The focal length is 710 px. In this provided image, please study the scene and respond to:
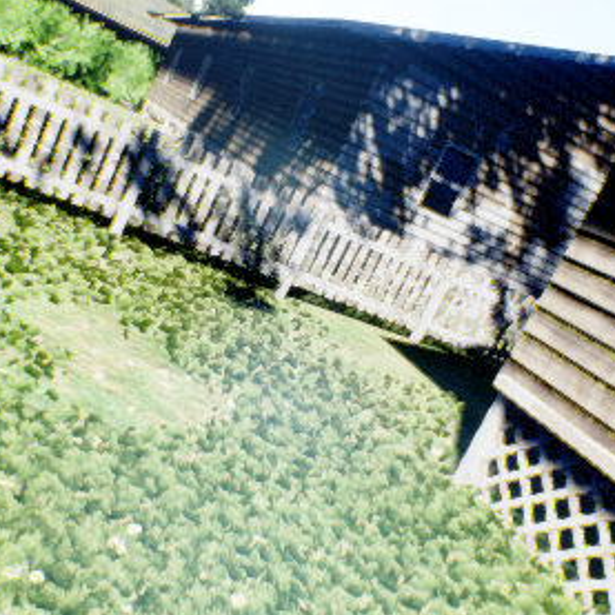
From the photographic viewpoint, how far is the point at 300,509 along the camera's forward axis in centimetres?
441

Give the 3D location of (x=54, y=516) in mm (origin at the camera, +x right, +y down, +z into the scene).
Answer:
(-1154, 942, 3248)

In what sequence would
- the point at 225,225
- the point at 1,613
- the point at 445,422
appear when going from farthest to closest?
the point at 225,225, the point at 445,422, the point at 1,613

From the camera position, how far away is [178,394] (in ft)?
17.5

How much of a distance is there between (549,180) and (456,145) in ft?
8.77

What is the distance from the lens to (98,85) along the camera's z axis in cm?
3161

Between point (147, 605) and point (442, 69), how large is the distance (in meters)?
12.9

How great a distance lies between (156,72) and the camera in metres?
32.8

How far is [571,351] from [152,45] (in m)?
33.9

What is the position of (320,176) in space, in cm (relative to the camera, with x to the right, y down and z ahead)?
(26, -267, 1423)

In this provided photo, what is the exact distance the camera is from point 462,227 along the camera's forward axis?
15.5 m

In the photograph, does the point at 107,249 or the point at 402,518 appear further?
the point at 107,249

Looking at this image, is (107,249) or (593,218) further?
(107,249)

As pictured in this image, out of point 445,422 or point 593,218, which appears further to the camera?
point 445,422

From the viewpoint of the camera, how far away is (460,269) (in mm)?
11021

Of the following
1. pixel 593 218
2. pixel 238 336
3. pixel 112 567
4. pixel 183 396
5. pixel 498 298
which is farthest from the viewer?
pixel 498 298

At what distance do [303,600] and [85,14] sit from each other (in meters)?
35.3

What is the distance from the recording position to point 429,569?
4.57 metres

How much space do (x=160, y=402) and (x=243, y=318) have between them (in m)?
2.94

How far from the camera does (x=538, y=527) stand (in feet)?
18.0

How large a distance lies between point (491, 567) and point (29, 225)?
224 inches

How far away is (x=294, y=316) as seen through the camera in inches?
368

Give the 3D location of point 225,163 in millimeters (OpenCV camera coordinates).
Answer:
(-1067, -1877, 9067)
